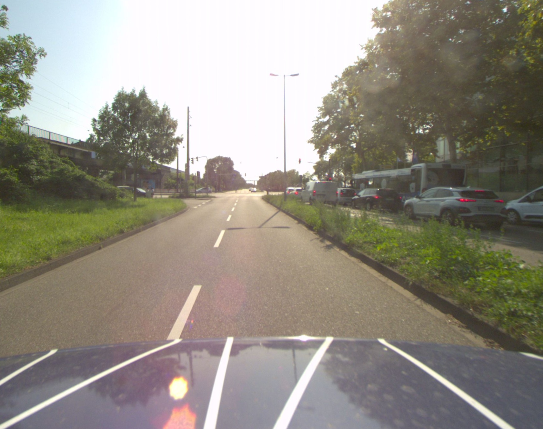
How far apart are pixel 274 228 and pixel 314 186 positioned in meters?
10.8

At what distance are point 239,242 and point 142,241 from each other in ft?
10.4

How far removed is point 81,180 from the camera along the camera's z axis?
1884 cm

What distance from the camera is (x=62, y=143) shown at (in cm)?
3180

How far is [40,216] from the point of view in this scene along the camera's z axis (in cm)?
1091

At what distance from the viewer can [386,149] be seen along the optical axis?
3961cm

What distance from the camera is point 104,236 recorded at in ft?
26.8

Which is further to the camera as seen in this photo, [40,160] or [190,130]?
[190,130]

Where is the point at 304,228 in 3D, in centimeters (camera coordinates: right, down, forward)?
(113, 51, 1149)

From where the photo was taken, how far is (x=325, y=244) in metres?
8.65

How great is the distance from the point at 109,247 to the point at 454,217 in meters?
11.9

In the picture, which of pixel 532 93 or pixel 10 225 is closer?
pixel 10 225

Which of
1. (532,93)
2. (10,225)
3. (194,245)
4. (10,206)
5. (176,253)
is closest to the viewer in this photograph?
(176,253)

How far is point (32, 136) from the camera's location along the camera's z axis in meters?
18.6

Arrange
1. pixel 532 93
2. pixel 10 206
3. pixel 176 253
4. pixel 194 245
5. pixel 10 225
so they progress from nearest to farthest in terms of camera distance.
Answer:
pixel 176 253 < pixel 194 245 < pixel 10 225 < pixel 10 206 < pixel 532 93

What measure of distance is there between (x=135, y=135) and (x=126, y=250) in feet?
58.1

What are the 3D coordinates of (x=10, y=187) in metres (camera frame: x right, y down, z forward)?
(-12.01, -1.19, 11.83)

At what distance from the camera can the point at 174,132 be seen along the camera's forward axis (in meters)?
21.0

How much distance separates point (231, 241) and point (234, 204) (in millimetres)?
18097

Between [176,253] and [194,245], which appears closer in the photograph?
[176,253]

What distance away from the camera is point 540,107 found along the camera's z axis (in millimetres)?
17533

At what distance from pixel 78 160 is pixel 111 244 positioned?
3933 cm

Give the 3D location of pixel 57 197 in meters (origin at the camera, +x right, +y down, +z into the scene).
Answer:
(-13.30, -1.02, 16.40)
